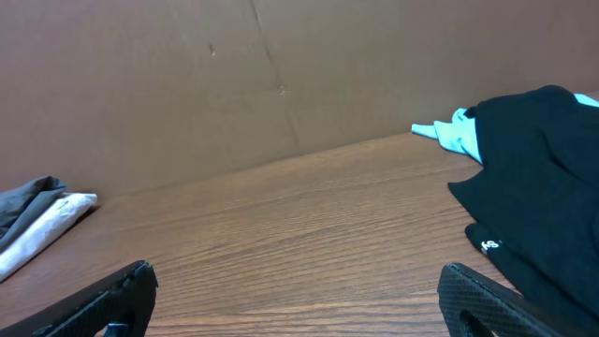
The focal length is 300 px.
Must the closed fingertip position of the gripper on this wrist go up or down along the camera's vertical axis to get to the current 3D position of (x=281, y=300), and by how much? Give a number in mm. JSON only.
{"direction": "down", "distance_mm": 107}

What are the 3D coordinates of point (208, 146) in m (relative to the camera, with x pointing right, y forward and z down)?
(-0.191, 0.658, -0.045)

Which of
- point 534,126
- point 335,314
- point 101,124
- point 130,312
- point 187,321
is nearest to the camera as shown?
point 130,312

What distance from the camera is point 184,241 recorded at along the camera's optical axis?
1.568ft

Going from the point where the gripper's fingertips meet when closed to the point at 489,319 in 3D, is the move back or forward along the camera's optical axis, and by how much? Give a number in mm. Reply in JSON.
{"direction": "back", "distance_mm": 23}

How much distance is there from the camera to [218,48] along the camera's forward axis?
0.561m

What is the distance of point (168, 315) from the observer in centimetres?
34.8

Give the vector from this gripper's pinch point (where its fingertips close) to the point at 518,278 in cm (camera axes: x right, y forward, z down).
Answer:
(19.1, 16.4, 6.1)

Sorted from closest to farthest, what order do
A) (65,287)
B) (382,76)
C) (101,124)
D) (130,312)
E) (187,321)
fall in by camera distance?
(130,312), (187,321), (65,287), (382,76), (101,124)

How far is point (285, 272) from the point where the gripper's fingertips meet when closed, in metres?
0.274

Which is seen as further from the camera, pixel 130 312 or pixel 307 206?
pixel 307 206

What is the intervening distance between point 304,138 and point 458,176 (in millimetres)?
307

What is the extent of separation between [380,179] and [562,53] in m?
0.399

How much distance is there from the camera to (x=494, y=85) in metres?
0.557

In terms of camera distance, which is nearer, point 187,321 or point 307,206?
point 187,321

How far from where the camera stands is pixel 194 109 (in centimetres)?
62.0

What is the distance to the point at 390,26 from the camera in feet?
1.723

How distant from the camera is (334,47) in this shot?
0.548 meters

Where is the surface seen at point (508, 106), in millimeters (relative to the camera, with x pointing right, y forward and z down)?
(325, 460, -94)

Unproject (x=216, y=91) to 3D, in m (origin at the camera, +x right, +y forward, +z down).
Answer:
(-0.158, 0.599, -0.150)

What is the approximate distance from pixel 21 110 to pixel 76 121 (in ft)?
0.393

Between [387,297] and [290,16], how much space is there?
0.467 meters

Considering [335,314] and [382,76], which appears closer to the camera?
[335,314]

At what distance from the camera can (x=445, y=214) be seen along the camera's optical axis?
36.3cm

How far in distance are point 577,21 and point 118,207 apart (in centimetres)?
94.8

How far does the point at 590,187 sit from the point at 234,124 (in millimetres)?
545

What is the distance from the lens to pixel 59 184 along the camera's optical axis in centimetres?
65.9
